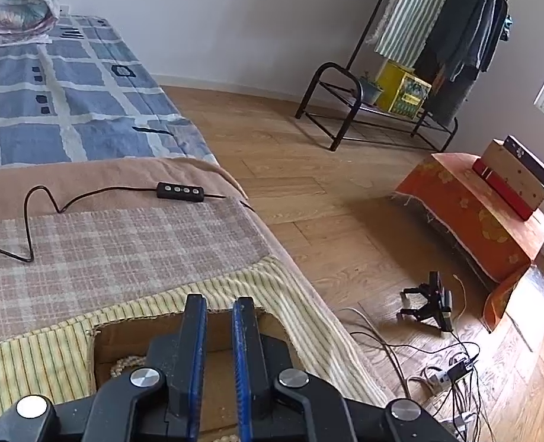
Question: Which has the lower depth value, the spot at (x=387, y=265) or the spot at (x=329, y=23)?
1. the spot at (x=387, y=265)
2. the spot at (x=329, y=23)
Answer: 1. the spot at (x=387, y=265)

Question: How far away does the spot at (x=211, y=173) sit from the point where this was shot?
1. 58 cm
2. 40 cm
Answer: 1. 58 cm

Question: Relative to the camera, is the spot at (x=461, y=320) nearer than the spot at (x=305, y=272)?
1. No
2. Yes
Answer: 1. No

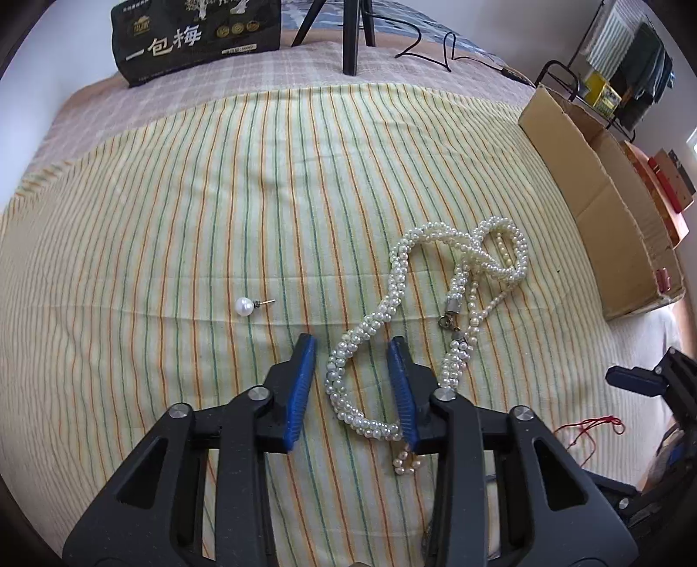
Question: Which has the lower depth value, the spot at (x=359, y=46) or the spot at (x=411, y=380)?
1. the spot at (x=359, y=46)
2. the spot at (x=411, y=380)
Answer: 2. the spot at (x=411, y=380)

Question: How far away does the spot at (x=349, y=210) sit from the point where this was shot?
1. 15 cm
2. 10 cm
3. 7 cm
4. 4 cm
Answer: 1. 15 cm

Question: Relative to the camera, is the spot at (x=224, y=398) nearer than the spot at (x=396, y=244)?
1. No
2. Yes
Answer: 2. Yes

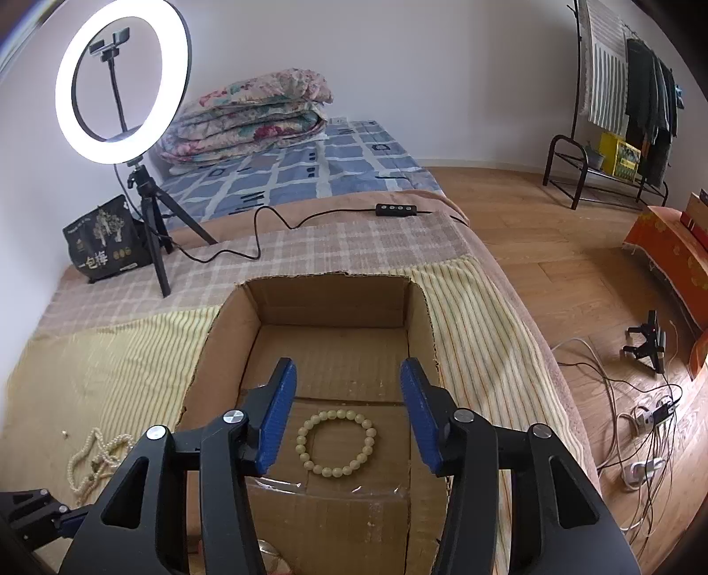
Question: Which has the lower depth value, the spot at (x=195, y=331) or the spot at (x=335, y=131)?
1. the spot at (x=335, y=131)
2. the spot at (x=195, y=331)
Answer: 2. the spot at (x=195, y=331)

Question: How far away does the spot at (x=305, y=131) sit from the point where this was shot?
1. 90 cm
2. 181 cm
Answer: 1. 90 cm

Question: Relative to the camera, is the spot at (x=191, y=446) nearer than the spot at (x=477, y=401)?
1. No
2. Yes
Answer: 2. Yes

